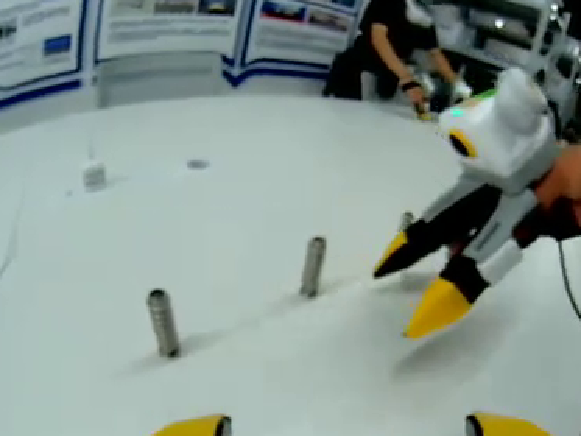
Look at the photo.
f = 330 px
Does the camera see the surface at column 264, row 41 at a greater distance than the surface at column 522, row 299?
Yes
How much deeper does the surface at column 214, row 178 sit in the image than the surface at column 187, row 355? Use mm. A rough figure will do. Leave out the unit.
261
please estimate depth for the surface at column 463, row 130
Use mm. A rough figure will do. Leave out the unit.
197
